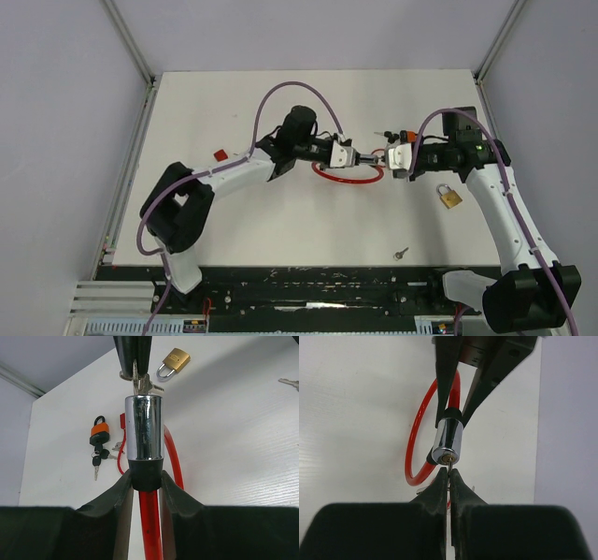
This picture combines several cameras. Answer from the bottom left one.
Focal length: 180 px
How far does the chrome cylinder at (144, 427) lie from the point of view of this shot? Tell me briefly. Maybe 0.106m.
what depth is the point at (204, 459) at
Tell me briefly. That's 0.293m.
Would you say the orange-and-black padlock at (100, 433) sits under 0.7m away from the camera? Yes
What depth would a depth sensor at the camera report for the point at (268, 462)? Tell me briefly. Somewhere near 0.250m.
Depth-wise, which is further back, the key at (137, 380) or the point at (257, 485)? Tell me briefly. It's the point at (257, 485).
